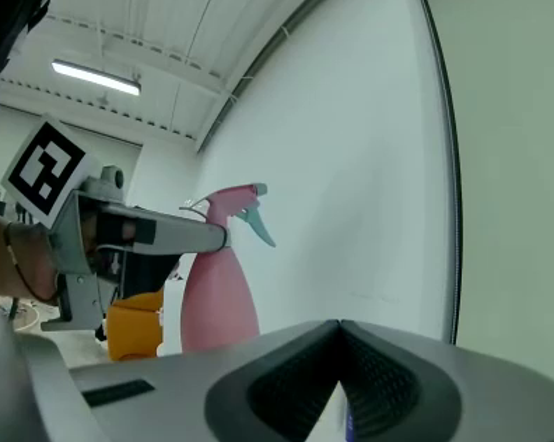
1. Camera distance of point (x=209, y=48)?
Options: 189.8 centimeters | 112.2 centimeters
189.8 centimeters
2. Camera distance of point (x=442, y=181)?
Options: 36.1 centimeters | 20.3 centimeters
36.1 centimeters
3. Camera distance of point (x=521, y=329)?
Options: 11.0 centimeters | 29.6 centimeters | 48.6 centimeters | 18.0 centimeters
18.0 centimeters
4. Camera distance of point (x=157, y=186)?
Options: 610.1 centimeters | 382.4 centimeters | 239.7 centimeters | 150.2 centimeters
382.4 centimeters
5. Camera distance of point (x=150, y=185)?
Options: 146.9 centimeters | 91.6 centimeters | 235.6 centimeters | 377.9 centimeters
377.9 centimeters
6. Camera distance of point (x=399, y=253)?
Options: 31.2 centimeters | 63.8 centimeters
31.2 centimeters
